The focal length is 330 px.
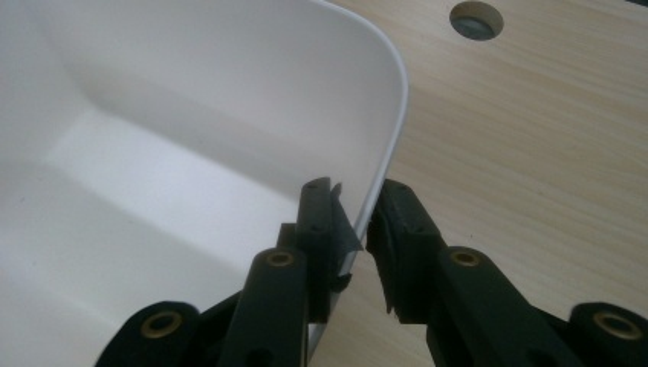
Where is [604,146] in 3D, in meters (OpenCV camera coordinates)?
(0.221, -0.029, 0.259)

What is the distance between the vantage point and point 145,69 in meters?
0.231

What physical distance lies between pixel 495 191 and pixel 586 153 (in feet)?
0.269

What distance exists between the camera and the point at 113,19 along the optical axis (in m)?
0.209

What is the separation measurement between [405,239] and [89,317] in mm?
237

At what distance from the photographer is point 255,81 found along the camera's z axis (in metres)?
0.200

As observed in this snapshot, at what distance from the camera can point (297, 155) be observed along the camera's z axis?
225 millimetres

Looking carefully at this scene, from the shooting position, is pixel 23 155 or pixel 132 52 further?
pixel 23 155

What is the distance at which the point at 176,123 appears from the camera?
25.6 centimetres

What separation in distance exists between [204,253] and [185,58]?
130mm

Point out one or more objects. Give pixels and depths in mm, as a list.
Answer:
- table [477,19]: 324 mm

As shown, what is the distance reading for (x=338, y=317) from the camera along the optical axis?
0.718 feet

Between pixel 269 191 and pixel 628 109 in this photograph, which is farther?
pixel 628 109

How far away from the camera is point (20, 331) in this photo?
0.690 feet

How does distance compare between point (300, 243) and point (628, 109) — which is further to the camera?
point (628, 109)

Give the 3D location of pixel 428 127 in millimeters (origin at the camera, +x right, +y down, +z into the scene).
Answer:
(85, -45, 269)

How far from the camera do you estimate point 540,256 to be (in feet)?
0.756

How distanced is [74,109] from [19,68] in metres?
0.044
